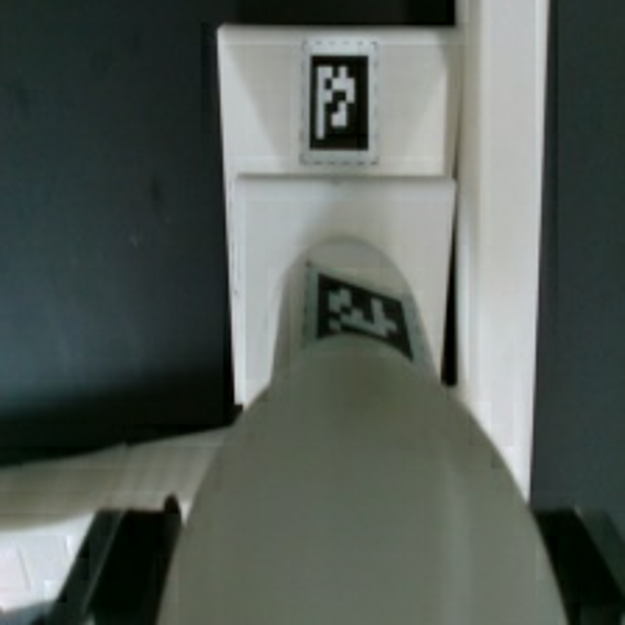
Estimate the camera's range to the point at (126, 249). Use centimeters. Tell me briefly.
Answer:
Seen from the camera, the point at (126, 249) lies at a depth of 18.7 centimeters.
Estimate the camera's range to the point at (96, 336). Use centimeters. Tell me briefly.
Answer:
Seen from the camera, the point at (96, 336) lies at a depth of 19.5 centimeters.
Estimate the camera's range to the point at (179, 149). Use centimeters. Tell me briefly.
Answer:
Seen from the camera, the point at (179, 149) lies at a depth of 17.7 centimeters.
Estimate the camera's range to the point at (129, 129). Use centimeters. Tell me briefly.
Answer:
Seen from the camera, the point at (129, 129) lies at a depth of 17.6 centimeters.
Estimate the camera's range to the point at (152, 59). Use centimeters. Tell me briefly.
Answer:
Seen from the camera, the point at (152, 59) lies at a depth of 17.0 centimeters.
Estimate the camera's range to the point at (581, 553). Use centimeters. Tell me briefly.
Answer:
Seen from the camera, the point at (581, 553) lies at a depth of 8.7 centimeters.
